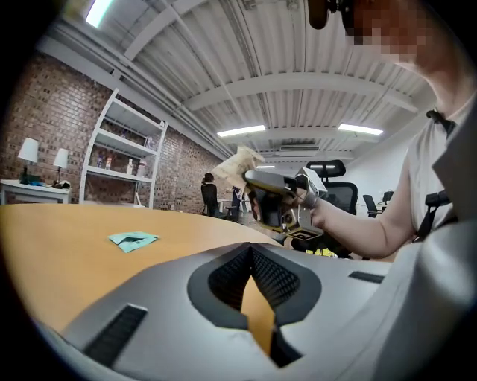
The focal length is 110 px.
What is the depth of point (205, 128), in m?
2.518
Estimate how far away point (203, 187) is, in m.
1.913
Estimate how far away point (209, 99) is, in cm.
179.3
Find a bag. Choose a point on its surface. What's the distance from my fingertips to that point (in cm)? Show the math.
Where the fingertips would meet: pixel (254, 239), depth ≈ 11.0 cm
Bag: pixel (236, 164), depth ≈ 19.0 cm
Ahead = object depth − fingertip depth = 19.0 − 11.0 = 8.0 cm
Right of the fingertips ≈ -2.5 cm
Down from the fingertips ≈ -9.3 cm
Straight-line distance = √(ahead² + right² + down²) = √(8.0² + (-2.5)² + (-9.3)²) = 12.5 cm
